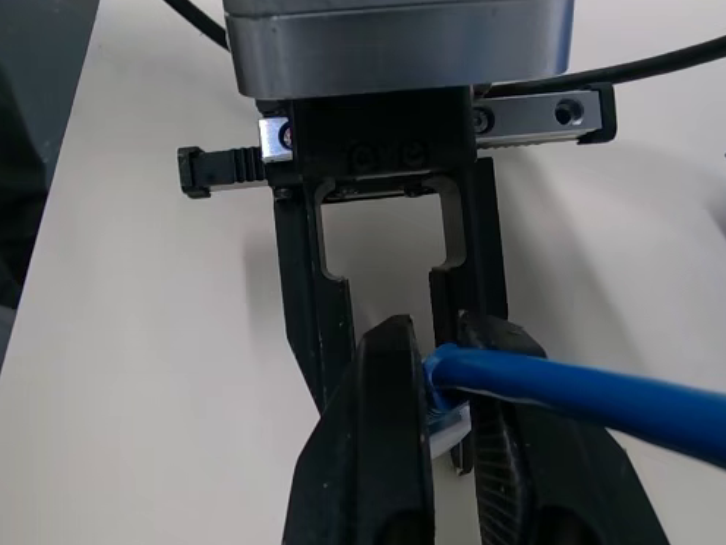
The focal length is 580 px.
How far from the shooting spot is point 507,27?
83 mm

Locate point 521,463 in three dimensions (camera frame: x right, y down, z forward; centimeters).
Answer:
(1.8, 2.1, 6.2)

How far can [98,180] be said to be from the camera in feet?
0.700

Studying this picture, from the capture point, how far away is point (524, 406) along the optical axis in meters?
0.068

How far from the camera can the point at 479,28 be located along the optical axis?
3.27 inches

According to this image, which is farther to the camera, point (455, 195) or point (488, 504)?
point (455, 195)

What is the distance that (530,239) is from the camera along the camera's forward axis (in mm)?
187

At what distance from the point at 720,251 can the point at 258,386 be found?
14.9cm

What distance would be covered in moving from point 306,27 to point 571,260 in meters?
0.128

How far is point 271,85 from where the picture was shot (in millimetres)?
89

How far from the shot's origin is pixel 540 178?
0.201 metres

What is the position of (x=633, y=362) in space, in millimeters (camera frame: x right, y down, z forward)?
(77, 26, 161)

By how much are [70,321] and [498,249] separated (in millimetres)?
132

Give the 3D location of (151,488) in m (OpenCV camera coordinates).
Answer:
(-0.054, 0.055, 0.147)

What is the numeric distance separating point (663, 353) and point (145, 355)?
0.493 ft

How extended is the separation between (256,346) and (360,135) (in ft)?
0.264

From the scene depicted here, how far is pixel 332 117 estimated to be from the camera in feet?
0.364

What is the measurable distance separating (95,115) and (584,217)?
7.57 inches

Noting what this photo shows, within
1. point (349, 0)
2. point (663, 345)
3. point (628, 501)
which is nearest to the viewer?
point (628, 501)

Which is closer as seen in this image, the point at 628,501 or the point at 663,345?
the point at 628,501

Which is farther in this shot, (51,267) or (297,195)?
(51,267)

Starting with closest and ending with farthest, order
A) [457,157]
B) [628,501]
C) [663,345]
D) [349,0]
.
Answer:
[628,501] → [349,0] → [457,157] → [663,345]

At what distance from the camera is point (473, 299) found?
0.421 ft
